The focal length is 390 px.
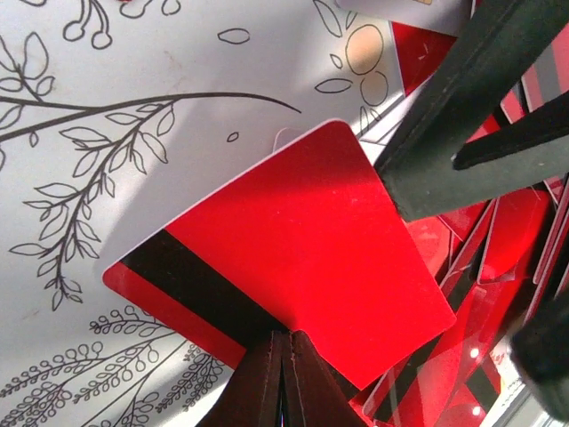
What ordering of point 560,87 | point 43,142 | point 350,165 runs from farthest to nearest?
point 560,87 > point 350,165 > point 43,142

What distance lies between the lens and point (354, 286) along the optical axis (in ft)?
0.318

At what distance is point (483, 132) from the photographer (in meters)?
0.118

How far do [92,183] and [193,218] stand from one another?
0.065ft

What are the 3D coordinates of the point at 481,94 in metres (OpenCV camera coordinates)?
(0.034, -0.020, 0.066)

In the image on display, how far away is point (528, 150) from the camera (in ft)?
0.247

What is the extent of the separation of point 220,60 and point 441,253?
92mm

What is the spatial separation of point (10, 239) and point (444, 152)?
3.06 inches

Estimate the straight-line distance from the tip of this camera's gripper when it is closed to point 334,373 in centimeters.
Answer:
2.4

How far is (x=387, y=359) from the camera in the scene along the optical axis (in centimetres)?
11.4

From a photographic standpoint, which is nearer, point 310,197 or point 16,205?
point 16,205

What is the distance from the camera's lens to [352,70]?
0.306ft

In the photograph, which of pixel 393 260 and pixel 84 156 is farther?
pixel 393 260

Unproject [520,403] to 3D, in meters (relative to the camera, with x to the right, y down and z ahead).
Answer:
(0.131, 0.105, 0.215)

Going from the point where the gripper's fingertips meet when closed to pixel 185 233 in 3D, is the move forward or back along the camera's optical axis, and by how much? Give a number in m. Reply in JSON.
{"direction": "back", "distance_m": 0.017}

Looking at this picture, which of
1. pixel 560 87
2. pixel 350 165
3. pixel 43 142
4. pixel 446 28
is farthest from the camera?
pixel 560 87

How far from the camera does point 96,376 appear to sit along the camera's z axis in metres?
0.077

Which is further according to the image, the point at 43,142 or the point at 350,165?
the point at 350,165

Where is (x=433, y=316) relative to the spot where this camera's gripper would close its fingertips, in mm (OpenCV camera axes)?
(43, -5, 15)

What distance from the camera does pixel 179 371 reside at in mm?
88

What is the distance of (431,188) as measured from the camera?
0.248ft

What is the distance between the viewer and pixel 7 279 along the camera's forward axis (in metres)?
0.064

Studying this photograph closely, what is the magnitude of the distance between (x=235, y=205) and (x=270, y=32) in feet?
0.120

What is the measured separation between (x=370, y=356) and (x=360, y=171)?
0.188 feet

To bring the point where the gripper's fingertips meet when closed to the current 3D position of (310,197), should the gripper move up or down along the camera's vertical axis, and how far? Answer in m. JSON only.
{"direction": "up", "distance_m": 0.038}

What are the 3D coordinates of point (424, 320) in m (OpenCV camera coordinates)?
(0.040, 0.031, 0.110)
